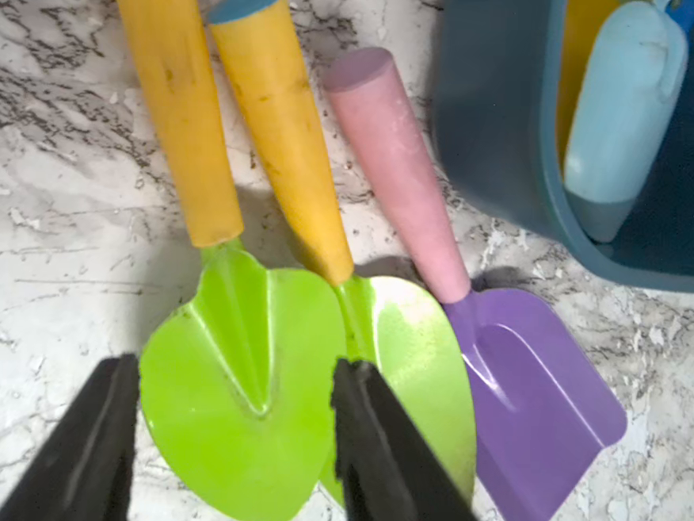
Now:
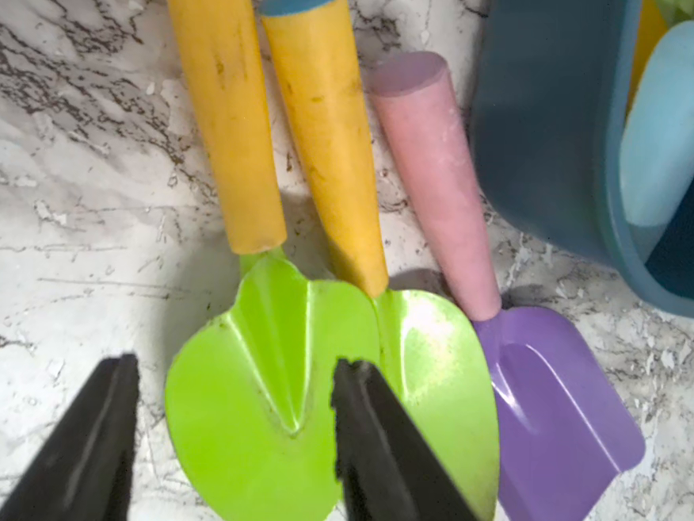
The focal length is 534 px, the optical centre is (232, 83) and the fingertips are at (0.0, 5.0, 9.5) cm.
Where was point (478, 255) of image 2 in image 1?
[440, 240]
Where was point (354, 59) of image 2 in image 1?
[300, 59]
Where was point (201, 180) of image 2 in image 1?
[167, 181]
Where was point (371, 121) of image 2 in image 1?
[330, 117]
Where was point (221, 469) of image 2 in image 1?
[196, 452]
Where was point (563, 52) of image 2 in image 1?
[506, 39]
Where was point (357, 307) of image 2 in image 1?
[320, 294]
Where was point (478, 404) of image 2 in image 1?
[452, 383]
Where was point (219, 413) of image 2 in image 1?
[189, 398]
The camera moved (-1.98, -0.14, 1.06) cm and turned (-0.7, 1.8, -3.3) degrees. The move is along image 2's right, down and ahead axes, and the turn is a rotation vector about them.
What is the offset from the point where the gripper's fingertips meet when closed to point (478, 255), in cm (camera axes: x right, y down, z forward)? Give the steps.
In image 1: (440, 240)
Lens distortion: small
With the camera's turn undone = (440, 240) rotated by (0.7, -1.8, 3.3) degrees = (411, 242)
Shift in x = 411 − 478 = -67 px
Pixels from centre = 411 − 232 = 179 px
Depth = (focal length × move right − pixels from centre × move ahead) ÷ shift = (534 × (-1.98) − 179 × 1.06) ÷ (-67) = (-1057.32 − 189.74) ÷ (-67) = -1247.06 ÷ (-67) = 18.6 cm
Right of the camera ≈ 8.6 cm
Down from the camera ≈ 5.6 cm
From the fingertips = (right, down, depth) − fingertips = (8.6, 5.6, 18.6) − (0.0, 5.0, 9.5) = (8.6, 0.6, 9.1) cm
Between the fingers? no
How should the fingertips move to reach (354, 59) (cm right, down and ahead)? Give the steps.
In image 1: (300, 59)
Lens distortion: small
With the camera's turn undone = (300, 59) rotated by (0.7, -1.8, 3.3) degrees = (285, 56)
Shift in x = 285 − 354 = -69 px
Pixels from centre = 285 − 232 = 53 px
Depth = (focal length × move right − pixels from centre × move ahead) ÷ shift = (534 × (-1.98) − 53 × 1.06) ÷ (-69) = (-1057.32 − 56.18) ÷ (-69) = -1113.5 ÷ (-69) = 16.1 cm
Right of the camera = (x − centre x) × depth ÷ focal length = (354 − 232) × 16.1 ÷ 534 = 3.7 cm
Down from the camera = (y − centre y) × depth ÷ focal length = (59 − 83) × 16.1 ÷ 534 = -0.7 cm
From the fingertips = (right, down, depth) − fingertips = (3.7, -0.7, 16.1) − (0.0, 5.0, 9.5) = (3.7, -5.7, 6.6) cm
Between the fingers? no
